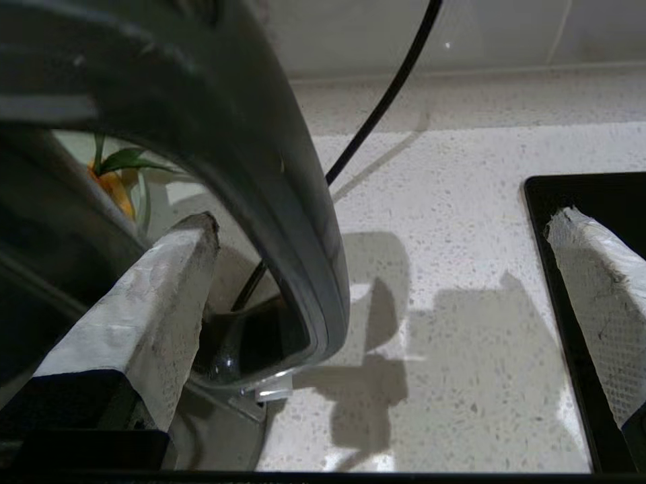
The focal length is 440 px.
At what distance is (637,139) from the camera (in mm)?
312

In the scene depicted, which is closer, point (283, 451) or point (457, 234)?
point (283, 451)

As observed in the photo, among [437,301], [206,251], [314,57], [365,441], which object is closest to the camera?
[206,251]

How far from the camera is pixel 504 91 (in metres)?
0.320

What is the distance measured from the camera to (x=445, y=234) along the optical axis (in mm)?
291

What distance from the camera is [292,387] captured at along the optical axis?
0.822ft

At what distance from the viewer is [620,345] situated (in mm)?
87

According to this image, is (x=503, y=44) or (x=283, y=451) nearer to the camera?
(x=283, y=451)

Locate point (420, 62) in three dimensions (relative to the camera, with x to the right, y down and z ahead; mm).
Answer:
(71, -129, 312)

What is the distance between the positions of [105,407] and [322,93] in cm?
29.7

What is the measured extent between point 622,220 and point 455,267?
118 millimetres

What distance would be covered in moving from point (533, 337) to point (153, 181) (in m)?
0.279

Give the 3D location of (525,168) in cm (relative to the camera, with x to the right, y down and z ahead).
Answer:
(14.8, -5.4, 31.1)

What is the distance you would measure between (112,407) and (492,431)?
8.39 inches

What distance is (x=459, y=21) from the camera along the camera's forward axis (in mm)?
285

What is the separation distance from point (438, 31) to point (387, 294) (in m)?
0.181

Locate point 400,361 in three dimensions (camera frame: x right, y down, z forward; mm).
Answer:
(45, 70, 251)

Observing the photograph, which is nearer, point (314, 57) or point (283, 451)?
point (283, 451)

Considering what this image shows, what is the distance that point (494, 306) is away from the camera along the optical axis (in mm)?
261

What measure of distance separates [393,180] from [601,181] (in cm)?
14.6

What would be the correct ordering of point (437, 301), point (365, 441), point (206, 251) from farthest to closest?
point (437, 301), point (365, 441), point (206, 251)

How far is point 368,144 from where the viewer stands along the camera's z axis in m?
0.338

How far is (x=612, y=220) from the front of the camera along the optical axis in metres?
0.279
